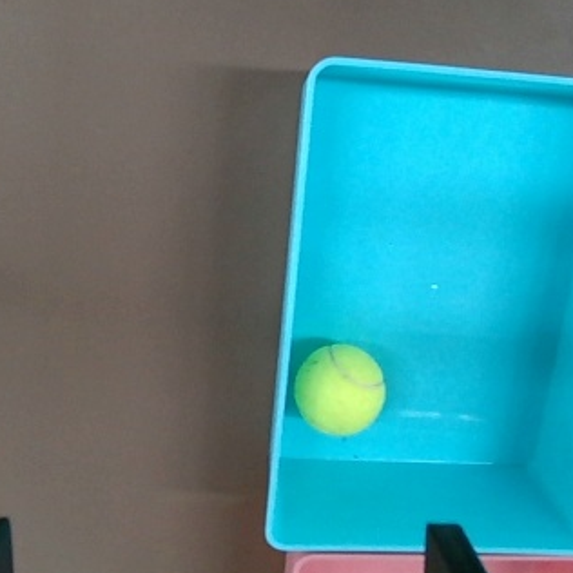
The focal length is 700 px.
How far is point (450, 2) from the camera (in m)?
0.46
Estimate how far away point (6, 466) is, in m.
0.55
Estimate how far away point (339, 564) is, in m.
0.60
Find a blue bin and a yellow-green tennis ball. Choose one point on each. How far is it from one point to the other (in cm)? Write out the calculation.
Blue bin: at (490, 225), depth ≈ 51.5 cm
Yellow-green tennis ball: at (341, 394), depth ≈ 48.3 cm
Gap in the image plane ≈ 16.4 cm
Depth gap = 51.5 - 48.3 = 3.2 cm
Straight-line distance = √(gap in the image plane² + depth gap²) = √(16.4² + 3.2²) = 16.7 cm
